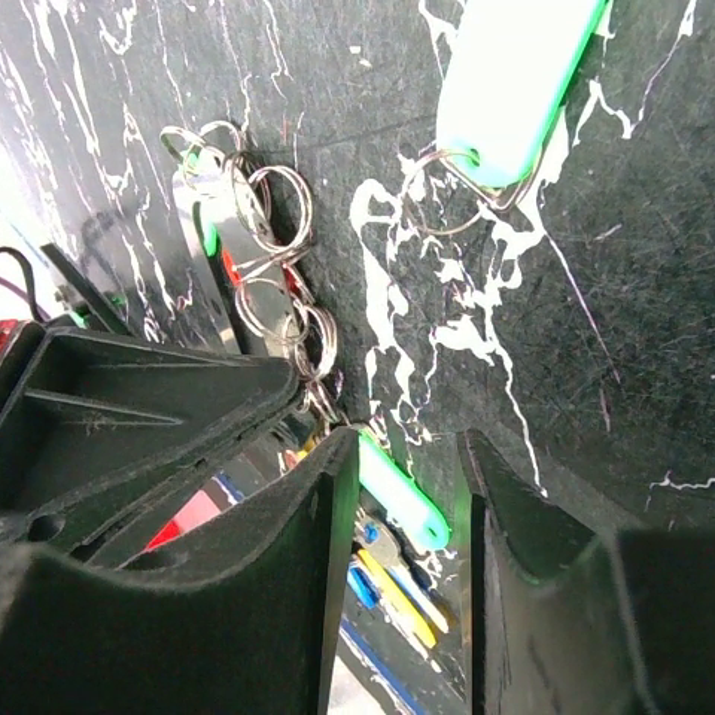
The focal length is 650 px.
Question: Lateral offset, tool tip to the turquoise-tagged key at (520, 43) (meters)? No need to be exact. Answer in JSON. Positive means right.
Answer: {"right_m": 0.02}

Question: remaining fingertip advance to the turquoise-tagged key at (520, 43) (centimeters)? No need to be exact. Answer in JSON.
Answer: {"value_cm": 2}

